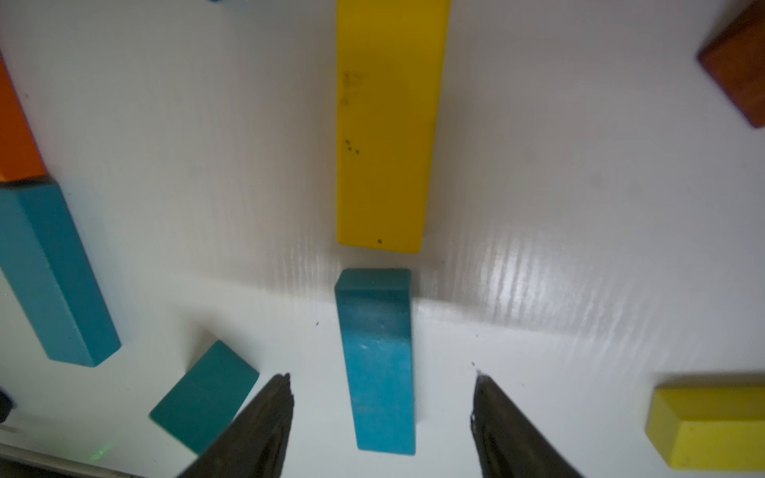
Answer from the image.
1. Verify: TCP axis passes within 3 centimeters of the long yellow bar at pixel (385, 124). True or false?
false
2. Which direction and how far sideways to align the fingertips with the teal matte bar at pixel (379, 363) (centimetres)? Use signs: + is right.
-0.1
